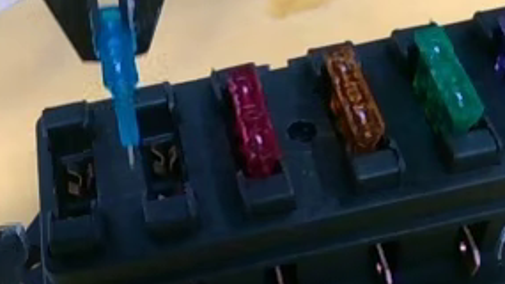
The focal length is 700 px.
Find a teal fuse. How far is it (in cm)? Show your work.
Position in the image: (116, 63)
Opposite edges: (111, 5), (126, 152)
Span in the image = sqrt((126 - 111)^2 + (152 - 5)^2) = 148 px
Physical span: about 2.7 cm
Distance from the camera = focal length * physical span / span in the image = 700 * 2.7 / 148 = 12.8 cm
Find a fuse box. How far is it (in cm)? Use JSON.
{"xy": [319, 206], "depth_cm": 11.7}
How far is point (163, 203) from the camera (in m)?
0.115
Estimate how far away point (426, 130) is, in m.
0.124
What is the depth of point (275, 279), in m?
0.125
